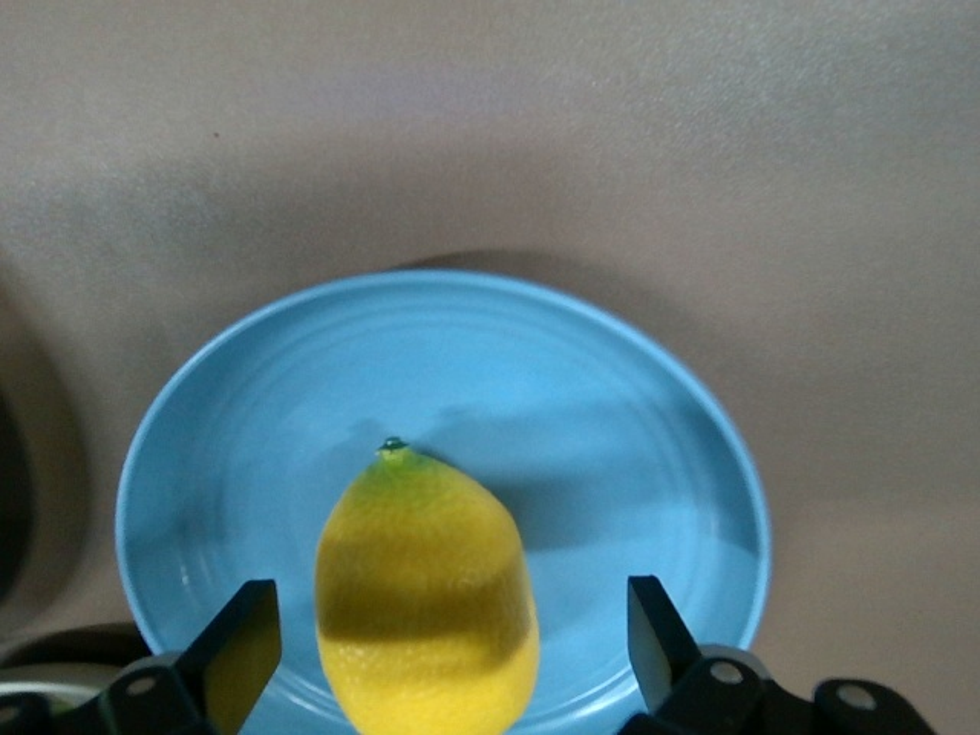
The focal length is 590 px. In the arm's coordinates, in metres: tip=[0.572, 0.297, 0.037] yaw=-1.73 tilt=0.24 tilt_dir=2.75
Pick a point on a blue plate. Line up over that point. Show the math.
Blue plate: at (611, 383)
Where the gripper would land: (455, 585)
Gap right in the picture ≈ 0.044 m
Gap up in the picture ≈ 0.050 m
Picture right, in the arm's axes = (cos(yaw), sin(yaw)) = (cos(-1.73), sin(-1.73)) = (-0.159, -0.987)
Picture up, in the arm's axes = (-sin(yaw), cos(yaw)) = (0.987, -0.159)
Move = gap right · picture right + gap up · picture up = 0.044 · (-0.159, -0.987) + 0.050 · (0.987, -0.159) = (0.042, -0.051) m
Goal = tip + move = (0.572, 0.297) + (0.042, -0.051) = (0.614, 0.246) m
Length of the move = √(0.042² + (-0.051)²) = 0.066 m
Lined up already (within 0.02 m)? 0.066 ≥ 0.02, so no
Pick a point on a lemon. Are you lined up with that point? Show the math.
Lemon: at (426, 588)
Where the gripper would land: (455, 585)
Gap right in the picture ≈ -0.007 m
Gap up in the picture ≈ 0.009 m
Picture right, in the arm's axes = (cos(yaw), sin(yaw)) = (cos(-1.73), sin(-1.73)) = (-0.159, -0.987)
Picture up, in the arm's axes = (-sin(yaw), cos(yaw)) = (0.987, -0.159)
Move = gap right · picture right + gap up · picture up = -0.007 · (-0.159, -0.987) + 0.009 · (0.987, -0.159) = (0.010, 0.005) m
Goal = tip + move = (0.572, 0.297) + (0.010, 0.005) = (0.582, 0.302) m
Length of the move = √(0.010² + 0.005²) = 0.011 m
Lined up (within 0.02 m)? 0.011 < 0.02, so yes
